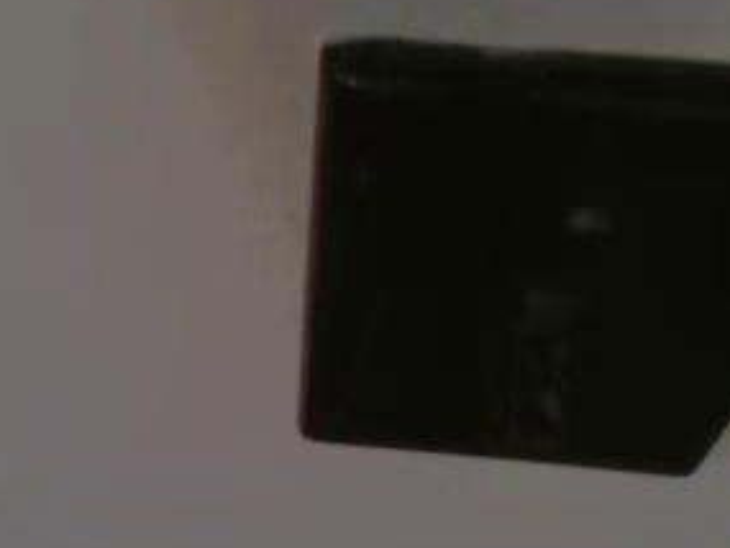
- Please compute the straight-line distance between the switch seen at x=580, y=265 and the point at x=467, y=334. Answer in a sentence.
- The point at x=467, y=334 lies at a distance from the switch seen at x=580, y=265 of about 1.1 in.
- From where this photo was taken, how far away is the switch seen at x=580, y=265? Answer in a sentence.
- In camera coordinates, the switch seen at x=580, y=265 has a depth of 8.1 in.
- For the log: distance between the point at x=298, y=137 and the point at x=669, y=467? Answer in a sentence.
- The Euclidean distance from the point at x=298, y=137 to the point at x=669, y=467 measures 4.4 in.
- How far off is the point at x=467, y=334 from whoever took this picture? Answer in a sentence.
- The image puts the point at x=467, y=334 at a depth of 9.0 in.
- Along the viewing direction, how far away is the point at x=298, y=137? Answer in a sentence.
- The estimated depth of the point at x=298, y=137 from the camera is 7.5 in.
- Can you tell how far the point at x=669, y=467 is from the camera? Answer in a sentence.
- From the viewpoint of this photo, the point at x=669, y=467 is 10.6 in away.
